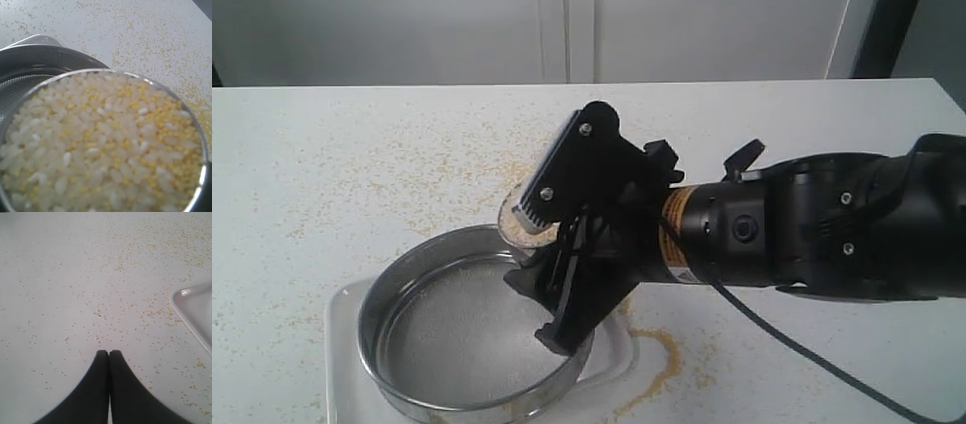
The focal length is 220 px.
Order the surface at (163, 75) and the white tray seen at (36, 39) by distance to the camera: which is closest? Reply in plain English.
Of the surface at (163, 75) and the white tray seen at (36, 39), nearest the camera position is the white tray seen at (36, 39).
Tell me by how much the surface at (203, 32) is farther from the camera than the surface at (210, 69). I need it in mm. Reply in plain English.
The surface at (203, 32) is farther from the camera than the surface at (210, 69) by 74 mm.
Give me the depth of the table seen at (118, 22). I need it in mm. Reply in plain English.
The photo places the table seen at (118, 22) at a depth of 447 mm.
What is the distance between the table seen at (118, 22) and the white tray seen at (36, 39), measured point to point, in mm? Reply in plain English.
The Euclidean distance from the table seen at (118, 22) to the white tray seen at (36, 39) measures 194 mm.
Given 200 mm, is the surface at (172, 73) nearer the camera than that?
no
